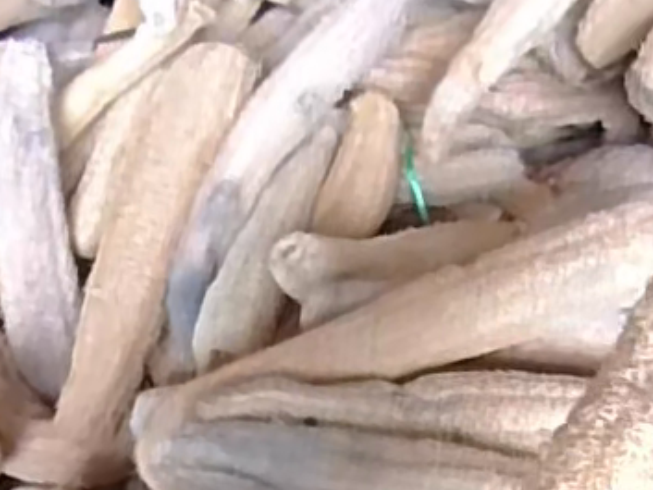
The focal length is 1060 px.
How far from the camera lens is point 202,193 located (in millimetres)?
999

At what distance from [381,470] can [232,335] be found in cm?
28.3

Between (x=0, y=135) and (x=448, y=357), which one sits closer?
(x=448, y=357)

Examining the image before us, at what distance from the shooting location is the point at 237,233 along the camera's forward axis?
3.226 ft

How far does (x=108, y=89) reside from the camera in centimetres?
110.6

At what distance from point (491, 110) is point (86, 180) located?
0.45m

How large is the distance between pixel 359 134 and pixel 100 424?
38.2 centimetres

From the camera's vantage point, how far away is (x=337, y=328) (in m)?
0.70

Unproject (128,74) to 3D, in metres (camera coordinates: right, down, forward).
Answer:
(-0.199, -0.172, 1.100)

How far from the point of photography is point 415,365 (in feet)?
2.25

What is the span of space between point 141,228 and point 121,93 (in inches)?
7.28

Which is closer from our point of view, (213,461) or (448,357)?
(213,461)

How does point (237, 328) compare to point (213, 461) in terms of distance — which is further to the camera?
point (237, 328)

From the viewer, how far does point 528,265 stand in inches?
26.89

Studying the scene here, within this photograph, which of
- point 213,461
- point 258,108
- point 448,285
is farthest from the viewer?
point 258,108

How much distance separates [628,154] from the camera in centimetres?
110.8

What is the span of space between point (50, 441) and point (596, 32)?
657mm

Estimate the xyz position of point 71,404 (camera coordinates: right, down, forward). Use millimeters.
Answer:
(-232, 146, 978)

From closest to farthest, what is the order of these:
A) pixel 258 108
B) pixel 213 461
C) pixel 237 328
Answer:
pixel 213 461, pixel 237 328, pixel 258 108

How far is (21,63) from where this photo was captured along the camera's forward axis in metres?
1.04

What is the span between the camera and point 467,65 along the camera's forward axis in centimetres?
101.0

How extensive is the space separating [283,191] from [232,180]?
0.05 m

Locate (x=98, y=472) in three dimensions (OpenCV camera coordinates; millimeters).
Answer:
(-215, 217, 1011)
